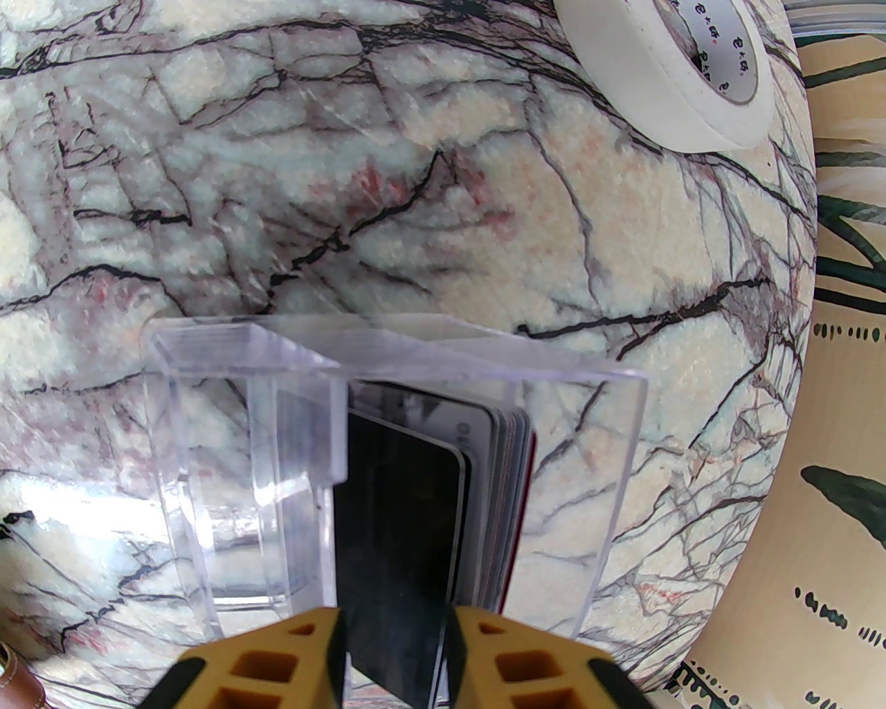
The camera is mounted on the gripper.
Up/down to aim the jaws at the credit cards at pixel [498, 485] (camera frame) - Up
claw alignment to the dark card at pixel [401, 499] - 0.1 in to the left, then 0.7 in up
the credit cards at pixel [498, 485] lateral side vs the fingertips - Right
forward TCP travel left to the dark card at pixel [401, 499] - 0.4 in
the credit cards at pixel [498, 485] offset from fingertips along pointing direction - 0.3 in
